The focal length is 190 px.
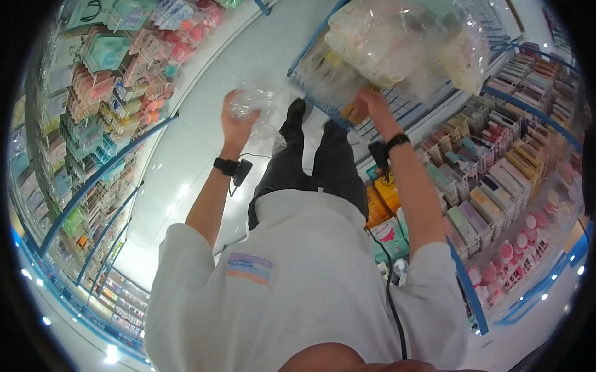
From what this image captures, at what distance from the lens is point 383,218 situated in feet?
4.027

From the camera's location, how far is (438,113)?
112.7 centimetres

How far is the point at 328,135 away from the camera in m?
1.009

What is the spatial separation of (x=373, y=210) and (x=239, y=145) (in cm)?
103.6

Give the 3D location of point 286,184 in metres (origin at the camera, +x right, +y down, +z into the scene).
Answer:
(-0.041, -0.005, 0.672)

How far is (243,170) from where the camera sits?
0.480m

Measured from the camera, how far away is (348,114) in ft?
2.361

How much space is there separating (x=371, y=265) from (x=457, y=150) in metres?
1.368

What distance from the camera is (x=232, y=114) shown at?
0.394m

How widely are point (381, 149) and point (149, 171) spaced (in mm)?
2540

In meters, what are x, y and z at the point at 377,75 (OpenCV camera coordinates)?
(0.237, -0.327, 0.471)

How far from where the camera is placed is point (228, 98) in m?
0.391

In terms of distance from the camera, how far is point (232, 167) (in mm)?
462

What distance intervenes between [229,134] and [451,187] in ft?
3.666

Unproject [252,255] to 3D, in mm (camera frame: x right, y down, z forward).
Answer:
(-67, 104, 269)

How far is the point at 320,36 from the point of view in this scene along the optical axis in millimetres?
519
